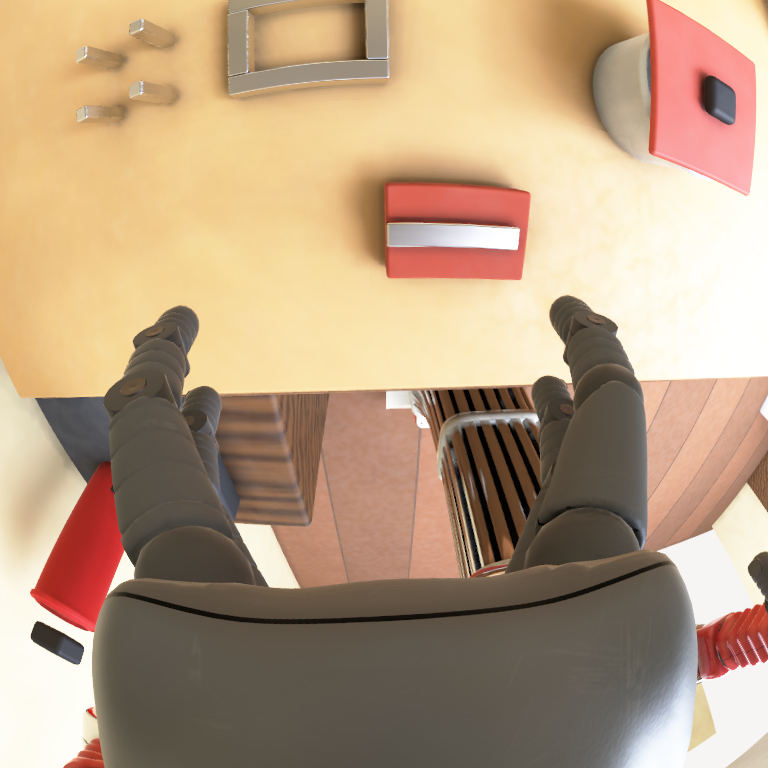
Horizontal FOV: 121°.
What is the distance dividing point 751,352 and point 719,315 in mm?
157

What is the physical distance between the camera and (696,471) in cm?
203.2

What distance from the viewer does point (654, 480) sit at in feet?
6.61

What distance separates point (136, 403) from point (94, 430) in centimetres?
61.1

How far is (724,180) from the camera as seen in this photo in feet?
0.56

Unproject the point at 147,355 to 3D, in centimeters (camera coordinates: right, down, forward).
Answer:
(-6.5, -0.8, 8.5)

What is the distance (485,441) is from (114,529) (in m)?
0.74

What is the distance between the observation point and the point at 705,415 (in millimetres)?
1690

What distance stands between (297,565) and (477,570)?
2228mm

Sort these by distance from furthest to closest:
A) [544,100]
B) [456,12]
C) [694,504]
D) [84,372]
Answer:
[694,504], [84,372], [544,100], [456,12]

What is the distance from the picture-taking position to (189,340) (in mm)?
112

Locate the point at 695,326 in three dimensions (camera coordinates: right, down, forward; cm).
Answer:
(42.1, -7.8, 35.8)

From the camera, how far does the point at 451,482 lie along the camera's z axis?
2.389 ft

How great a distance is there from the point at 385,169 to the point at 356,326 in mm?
154

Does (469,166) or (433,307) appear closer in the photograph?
(469,166)

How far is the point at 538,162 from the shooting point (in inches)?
10.40

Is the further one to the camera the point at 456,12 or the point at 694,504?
the point at 694,504

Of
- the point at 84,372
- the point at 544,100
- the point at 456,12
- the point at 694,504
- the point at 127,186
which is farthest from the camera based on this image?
the point at 694,504

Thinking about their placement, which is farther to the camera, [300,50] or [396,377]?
[396,377]

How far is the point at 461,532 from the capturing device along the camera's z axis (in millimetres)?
624

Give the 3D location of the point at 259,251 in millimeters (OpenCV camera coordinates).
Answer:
(-115, -123, 307)

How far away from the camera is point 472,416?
0.78 meters

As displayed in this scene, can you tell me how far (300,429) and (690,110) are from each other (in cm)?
72.0
